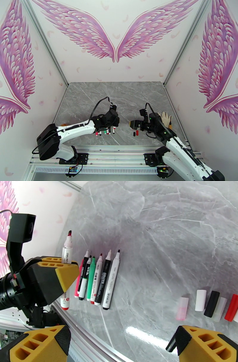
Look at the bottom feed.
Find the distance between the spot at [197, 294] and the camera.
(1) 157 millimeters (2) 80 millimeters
1
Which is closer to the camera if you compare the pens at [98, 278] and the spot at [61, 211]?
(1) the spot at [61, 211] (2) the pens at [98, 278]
2
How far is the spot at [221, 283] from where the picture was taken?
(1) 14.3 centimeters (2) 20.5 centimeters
1
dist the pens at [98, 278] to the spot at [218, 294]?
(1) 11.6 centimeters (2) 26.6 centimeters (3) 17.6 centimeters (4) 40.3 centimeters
2
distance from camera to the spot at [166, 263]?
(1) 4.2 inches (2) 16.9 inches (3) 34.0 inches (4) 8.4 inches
4
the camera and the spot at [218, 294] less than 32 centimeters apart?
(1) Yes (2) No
1
